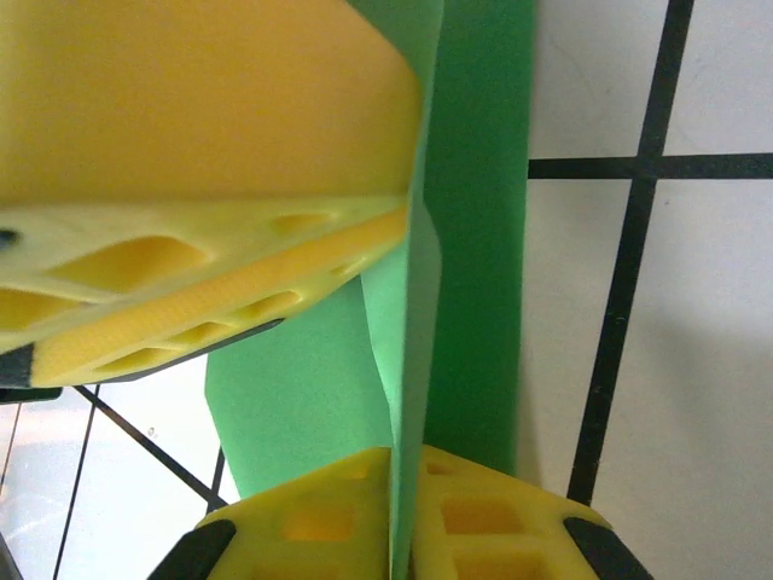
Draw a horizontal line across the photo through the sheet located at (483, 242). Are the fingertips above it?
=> no
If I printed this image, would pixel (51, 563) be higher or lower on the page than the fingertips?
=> lower
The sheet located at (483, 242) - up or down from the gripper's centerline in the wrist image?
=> up
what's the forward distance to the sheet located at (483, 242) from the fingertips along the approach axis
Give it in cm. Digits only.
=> 2.3
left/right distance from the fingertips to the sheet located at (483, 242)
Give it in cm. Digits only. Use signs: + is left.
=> -1.8
